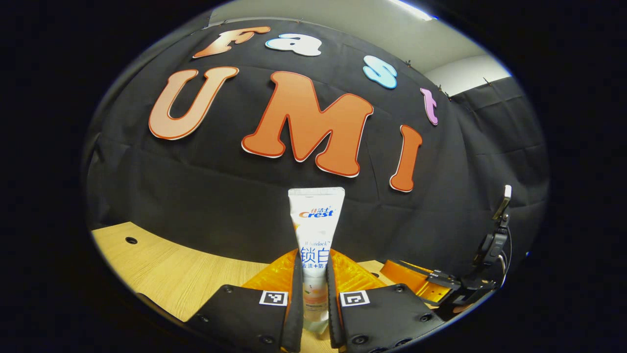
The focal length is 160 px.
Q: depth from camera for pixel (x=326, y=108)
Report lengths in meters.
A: around 0.455 meters
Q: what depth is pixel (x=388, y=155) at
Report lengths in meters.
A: around 0.541 meters
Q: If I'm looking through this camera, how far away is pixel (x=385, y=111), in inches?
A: around 21.0 inches
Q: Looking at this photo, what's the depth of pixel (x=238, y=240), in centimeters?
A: around 42.5 centimeters
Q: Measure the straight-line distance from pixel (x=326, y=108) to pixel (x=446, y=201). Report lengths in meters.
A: around 0.873 meters
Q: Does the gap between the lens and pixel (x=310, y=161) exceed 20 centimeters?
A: yes
